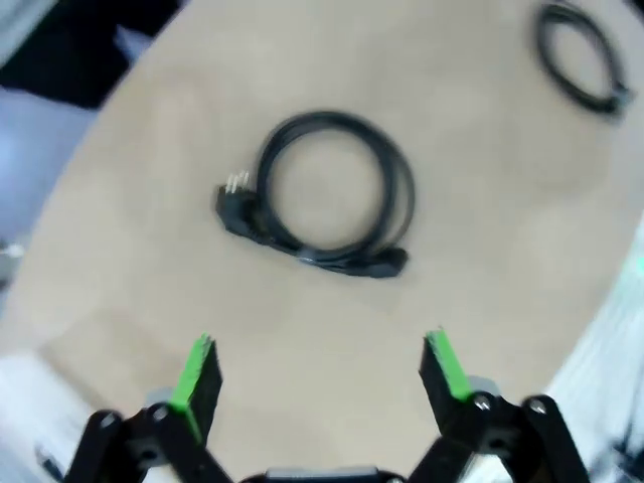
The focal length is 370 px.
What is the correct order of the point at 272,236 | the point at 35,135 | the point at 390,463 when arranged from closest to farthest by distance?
1. the point at 272,236
2. the point at 390,463
3. the point at 35,135

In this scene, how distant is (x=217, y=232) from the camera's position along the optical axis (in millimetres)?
346

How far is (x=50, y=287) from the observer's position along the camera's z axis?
35.1 cm

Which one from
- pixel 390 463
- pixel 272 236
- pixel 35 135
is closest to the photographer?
pixel 272 236

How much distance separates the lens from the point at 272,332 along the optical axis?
35.1cm

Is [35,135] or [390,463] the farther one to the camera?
[35,135]

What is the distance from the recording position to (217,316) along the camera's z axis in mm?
350

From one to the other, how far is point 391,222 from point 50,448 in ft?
1.769

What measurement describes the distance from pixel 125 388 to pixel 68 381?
8.9 cm

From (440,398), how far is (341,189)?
254mm

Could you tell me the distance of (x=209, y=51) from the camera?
337 millimetres

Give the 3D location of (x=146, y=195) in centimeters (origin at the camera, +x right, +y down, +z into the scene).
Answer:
(-17.9, -5.5, 34.5)

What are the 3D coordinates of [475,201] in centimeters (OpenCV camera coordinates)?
(15.6, -4.7, 34.4)

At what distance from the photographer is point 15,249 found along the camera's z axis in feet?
4.088

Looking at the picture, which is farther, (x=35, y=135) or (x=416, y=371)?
(x=35, y=135)

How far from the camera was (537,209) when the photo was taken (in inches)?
13.56

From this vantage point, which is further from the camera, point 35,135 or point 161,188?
point 35,135

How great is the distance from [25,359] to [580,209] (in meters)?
0.704

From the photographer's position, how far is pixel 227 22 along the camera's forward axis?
335mm

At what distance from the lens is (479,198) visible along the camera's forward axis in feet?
1.129

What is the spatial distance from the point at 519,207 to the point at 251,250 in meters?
0.280

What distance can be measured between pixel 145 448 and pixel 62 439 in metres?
0.437

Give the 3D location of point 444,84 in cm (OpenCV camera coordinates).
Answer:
(12.9, -17.2, 33.9)
